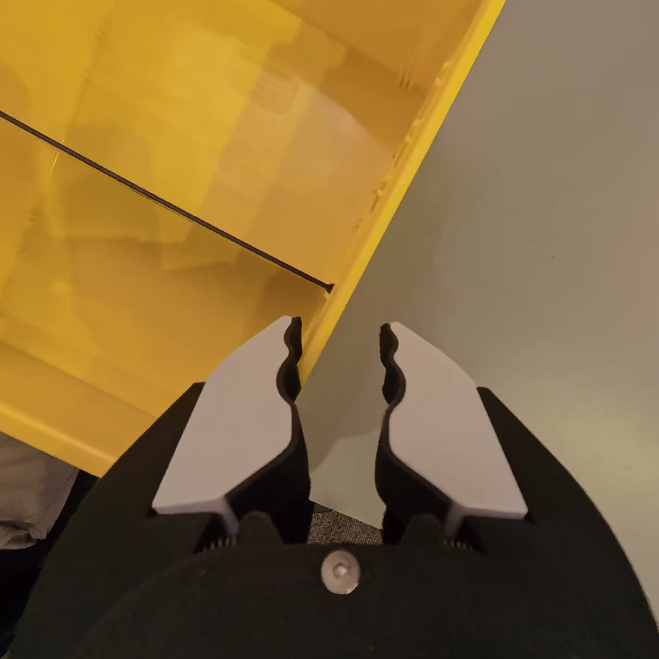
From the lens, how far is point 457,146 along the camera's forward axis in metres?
0.206

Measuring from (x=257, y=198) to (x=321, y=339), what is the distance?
0.422 feet

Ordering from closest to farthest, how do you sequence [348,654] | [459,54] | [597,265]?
[348,654] < [459,54] < [597,265]

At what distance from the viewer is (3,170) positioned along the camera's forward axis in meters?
0.193

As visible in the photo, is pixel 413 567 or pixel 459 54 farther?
pixel 459 54

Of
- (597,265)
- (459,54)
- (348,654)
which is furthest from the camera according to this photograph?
(597,265)

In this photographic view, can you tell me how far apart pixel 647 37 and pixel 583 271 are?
0.137 m

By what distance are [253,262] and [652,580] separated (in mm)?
362

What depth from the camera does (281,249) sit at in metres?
0.213

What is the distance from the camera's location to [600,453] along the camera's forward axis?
0.213 m

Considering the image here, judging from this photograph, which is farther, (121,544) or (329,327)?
(329,327)

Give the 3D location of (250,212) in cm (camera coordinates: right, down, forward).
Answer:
(-5.0, -7.3, 21.2)

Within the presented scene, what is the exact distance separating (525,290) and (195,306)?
0.217 metres

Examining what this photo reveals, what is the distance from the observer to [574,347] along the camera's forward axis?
0.689 ft

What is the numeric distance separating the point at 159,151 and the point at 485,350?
0.799ft

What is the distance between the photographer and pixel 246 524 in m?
0.056

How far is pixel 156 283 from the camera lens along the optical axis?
0.218 meters

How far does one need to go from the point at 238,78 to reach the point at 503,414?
0.774 feet

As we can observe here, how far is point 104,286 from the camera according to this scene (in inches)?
8.61

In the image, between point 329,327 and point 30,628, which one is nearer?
point 30,628

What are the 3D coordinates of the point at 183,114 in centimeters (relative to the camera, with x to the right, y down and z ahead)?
(-8.9, -13.0, 21.0)

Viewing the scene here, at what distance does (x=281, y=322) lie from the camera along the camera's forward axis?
121 mm

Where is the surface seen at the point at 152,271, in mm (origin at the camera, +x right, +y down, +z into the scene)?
(-115, -37, 217)
